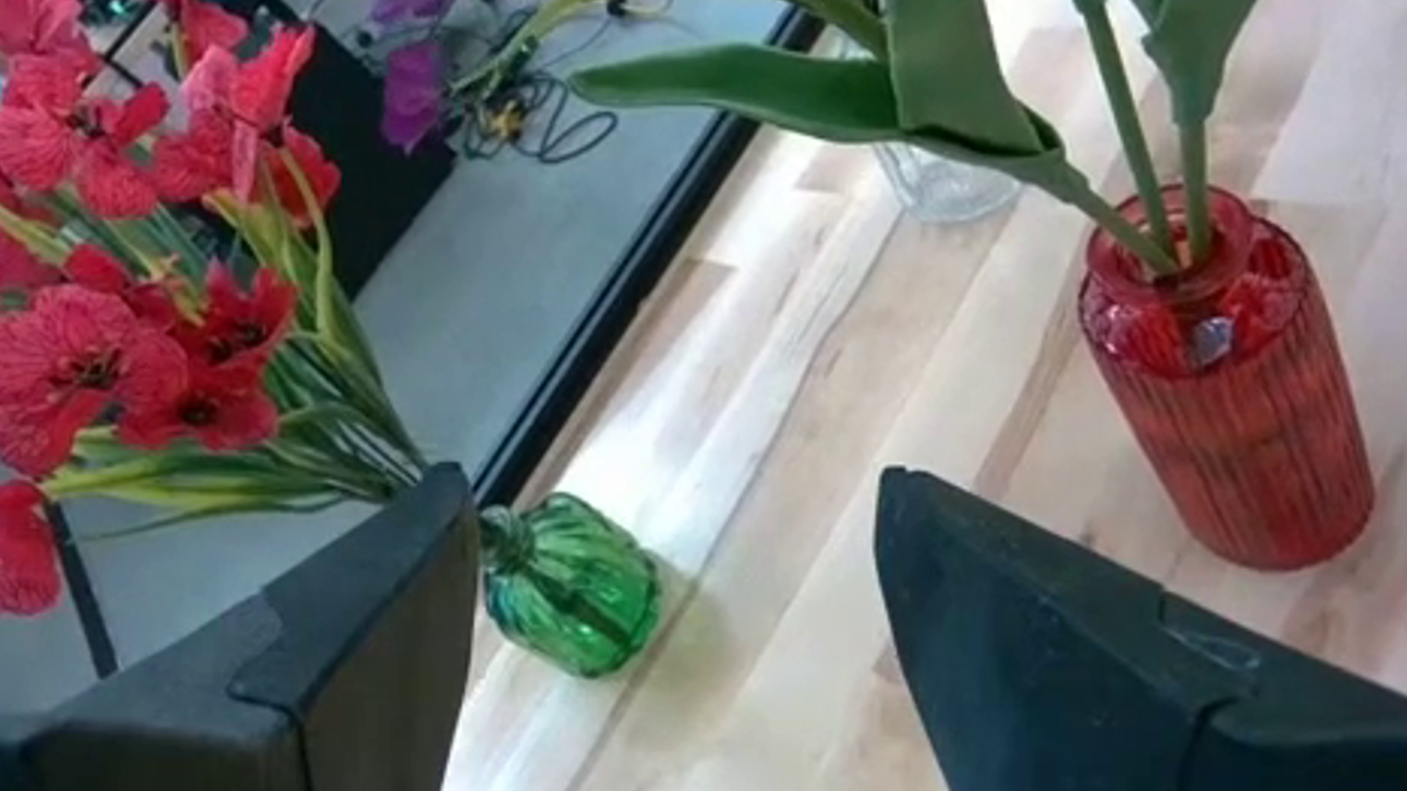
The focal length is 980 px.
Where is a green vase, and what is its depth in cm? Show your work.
Pixel: (569, 584)
Endpoints: (518, 645), (603, 517)
Size in pixels = √((603 − 518)² + (645 − 517)²) = 154 px
Physical size ≈ 6.5 cm
Distance from the camera = focal length × physical size ÷ size in pixels = 980 × 6.5 ÷ 154 = 41.4 cm
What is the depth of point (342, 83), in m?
2.662
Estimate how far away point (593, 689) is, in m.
0.428
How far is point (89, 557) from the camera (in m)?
3.017
